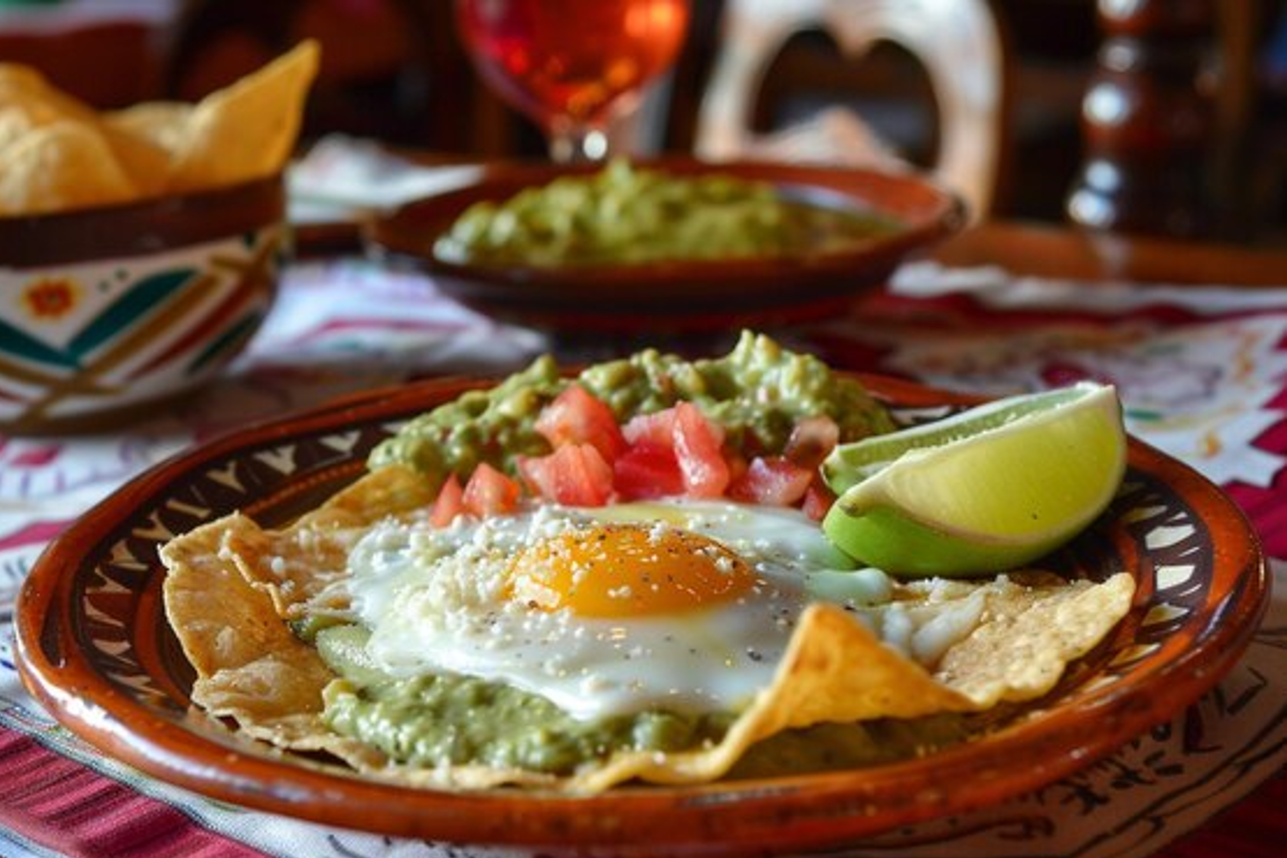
How much length does the fried egg at (601,599) have?
a. 51 millimetres
b. 24 millimetres
c. 111 millimetres
c

Could you estimate how far the fried egg at (601,599) is from the camera?
a. 1079 millimetres
b. 237 millimetres
c. 506 millimetres
d. 111 millimetres
c

Estimate the actual length of the lime wedge at (979,483).
a. 100 millimetres
b. 228 millimetres
c. 151 millimetres
d. 66 millimetres
d

